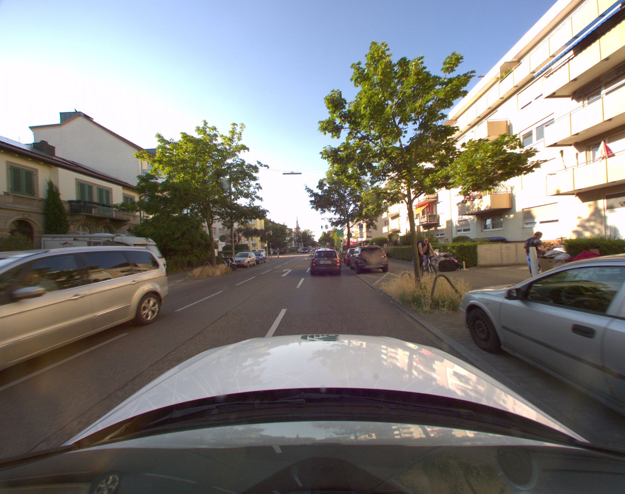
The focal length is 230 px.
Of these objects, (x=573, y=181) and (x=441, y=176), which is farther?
(x=573, y=181)

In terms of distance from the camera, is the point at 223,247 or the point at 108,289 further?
the point at 223,247

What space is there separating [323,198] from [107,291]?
2055 centimetres

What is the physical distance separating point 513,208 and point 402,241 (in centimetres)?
1726

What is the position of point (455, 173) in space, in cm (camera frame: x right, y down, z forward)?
(283, -146, 478)

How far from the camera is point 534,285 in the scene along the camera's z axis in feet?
8.86

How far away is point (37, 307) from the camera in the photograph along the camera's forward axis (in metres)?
3.13

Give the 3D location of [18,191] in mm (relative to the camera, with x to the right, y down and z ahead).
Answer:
(-18492, -3288, 14491)

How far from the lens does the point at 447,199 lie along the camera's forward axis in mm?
26226

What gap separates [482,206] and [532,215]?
318 cm

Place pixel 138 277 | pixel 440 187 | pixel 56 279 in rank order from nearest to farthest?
pixel 56 279
pixel 138 277
pixel 440 187

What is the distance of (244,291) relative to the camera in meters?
8.63

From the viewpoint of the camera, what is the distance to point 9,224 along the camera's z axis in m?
13.9

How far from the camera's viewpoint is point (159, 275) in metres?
5.55

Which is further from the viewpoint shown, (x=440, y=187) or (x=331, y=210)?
(x=331, y=210)

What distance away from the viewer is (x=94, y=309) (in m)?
3.85

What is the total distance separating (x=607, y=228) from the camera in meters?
11.8

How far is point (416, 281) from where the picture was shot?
6749mm

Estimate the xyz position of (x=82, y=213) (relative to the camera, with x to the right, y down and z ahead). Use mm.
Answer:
(-16710, -2268, 16700)

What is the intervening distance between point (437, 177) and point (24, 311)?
25.5ft

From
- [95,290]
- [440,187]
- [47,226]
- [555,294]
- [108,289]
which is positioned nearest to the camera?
[555,294]

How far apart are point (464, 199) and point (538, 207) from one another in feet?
17.9

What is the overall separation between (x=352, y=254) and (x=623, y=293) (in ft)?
44.0
